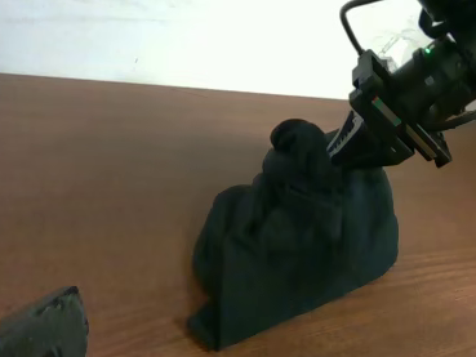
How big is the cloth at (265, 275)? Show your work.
True size ≈ 19.1 cm
Edges: (206, 345), (356, 171)
Size in pixels = √((356 − 206)² + (345 − 171)²) = 230 px
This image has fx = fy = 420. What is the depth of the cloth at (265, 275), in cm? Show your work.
Depth = focal length × true size / size in pixels = 420 × 19.1 / 230 = 34.9 cm
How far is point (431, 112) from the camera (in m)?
0.33
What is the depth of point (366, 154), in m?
0.35
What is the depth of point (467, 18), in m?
0.31
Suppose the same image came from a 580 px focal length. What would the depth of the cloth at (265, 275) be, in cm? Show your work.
Depth = focal length × true size / size in pixels = 580 × 19.1 / 230 = 48.2 cm
